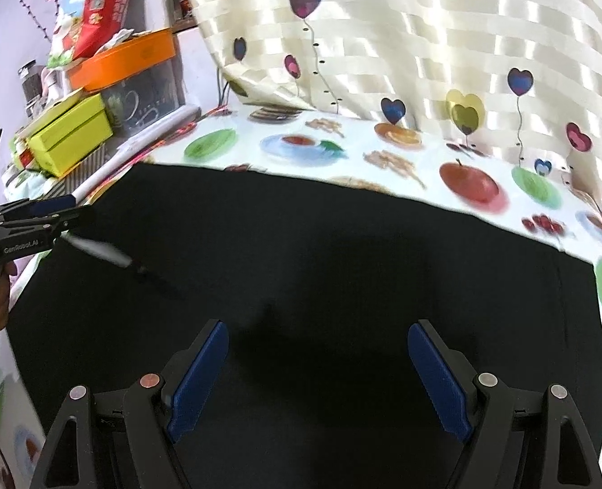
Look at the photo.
Estimate depth: the grey strip @ (98,251). Tell me briefly. The camera is 0.250 m from the grey strip @ (98,251).
Estimate depth: the pants @ (318,255). Tell me briefly. The camera is 0.215 m from the pants @ (318,255).
Estimate depth: the point at (267,332). Tell me briefly. The camera is 0.175 m from the point at (267,332).
Estimate depth: the point at (258,283). Tell me briefly. The camera is 0.200 m from the point at (258,283).
Estimate depth: the point at (472,386). Tell me briefly. The camera is 0.062 m from the point at (472,386).
Estimate depth: the point at (95,384). Tell me briefly. The camera is 0.151 m from the point at (95,384).
Find out if the point at (436,33) is farther than 0.1 m from the camera
Reply YES or NO. YES
